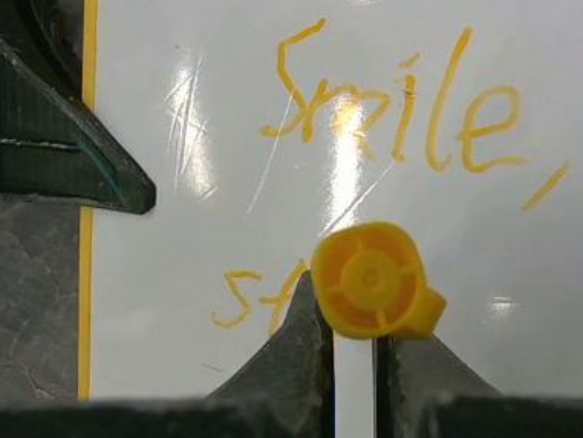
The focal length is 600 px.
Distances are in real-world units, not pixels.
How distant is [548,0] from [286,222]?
11.8 centimetres

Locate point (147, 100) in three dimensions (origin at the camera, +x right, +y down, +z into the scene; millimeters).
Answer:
(-57, -47, 246)

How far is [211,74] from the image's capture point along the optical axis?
23.1 cm

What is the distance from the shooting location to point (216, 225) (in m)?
0.243

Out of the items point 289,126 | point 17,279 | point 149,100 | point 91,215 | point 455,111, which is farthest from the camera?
point 17,279

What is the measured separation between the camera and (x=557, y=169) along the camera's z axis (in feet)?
0.590

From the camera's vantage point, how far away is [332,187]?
0.217 metres

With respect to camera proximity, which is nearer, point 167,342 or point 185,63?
point 185,63

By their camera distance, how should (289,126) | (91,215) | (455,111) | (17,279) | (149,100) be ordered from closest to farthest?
(455,111) → (289,126) → (149,100) → (91,215) → (17,279)

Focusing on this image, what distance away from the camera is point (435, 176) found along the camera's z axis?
0.653 feet

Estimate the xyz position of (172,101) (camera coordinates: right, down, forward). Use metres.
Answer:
(-0.046, -0.046, 0.242)

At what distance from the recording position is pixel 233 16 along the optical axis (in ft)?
0.731

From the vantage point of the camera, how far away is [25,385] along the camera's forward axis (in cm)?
38.3

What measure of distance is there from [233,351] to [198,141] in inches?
3.38

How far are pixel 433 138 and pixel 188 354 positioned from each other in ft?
0.455

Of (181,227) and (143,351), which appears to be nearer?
(181,227)

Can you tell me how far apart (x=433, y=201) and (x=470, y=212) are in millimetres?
13

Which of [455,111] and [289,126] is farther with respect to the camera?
[289,126]

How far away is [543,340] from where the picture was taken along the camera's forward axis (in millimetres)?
191

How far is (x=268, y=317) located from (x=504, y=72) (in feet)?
0.418

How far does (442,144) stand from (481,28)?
0.039 metres

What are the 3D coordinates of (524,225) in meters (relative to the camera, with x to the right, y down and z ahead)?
(0.076, 0.002, 0.188)

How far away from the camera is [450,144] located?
19.5 cm
